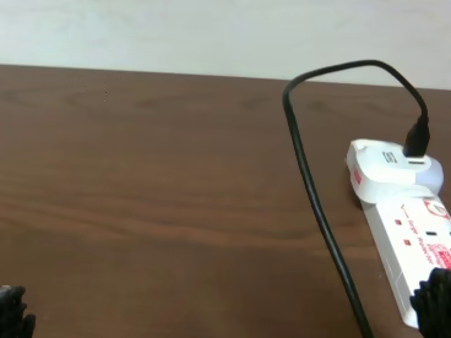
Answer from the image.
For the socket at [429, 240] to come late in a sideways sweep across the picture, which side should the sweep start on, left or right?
left
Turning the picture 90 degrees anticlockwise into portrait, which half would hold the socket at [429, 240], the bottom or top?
top
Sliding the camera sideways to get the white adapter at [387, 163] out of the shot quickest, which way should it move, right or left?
left
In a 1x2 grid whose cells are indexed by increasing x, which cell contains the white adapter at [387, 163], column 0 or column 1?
column 1
